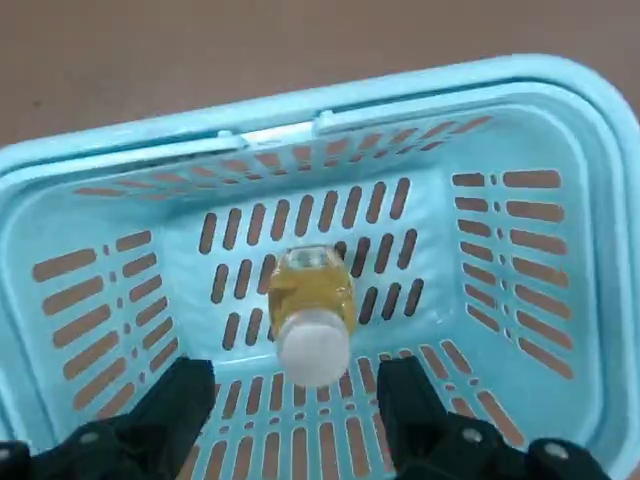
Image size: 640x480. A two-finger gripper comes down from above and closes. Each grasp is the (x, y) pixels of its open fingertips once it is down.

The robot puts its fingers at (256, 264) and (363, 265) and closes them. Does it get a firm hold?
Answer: No

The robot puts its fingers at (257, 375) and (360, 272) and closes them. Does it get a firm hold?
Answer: Yes

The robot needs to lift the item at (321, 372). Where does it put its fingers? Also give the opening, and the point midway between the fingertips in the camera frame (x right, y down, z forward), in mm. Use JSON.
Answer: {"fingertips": [[259, 325], [363, 321]], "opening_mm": 62, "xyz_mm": [-7, 47, 228]}

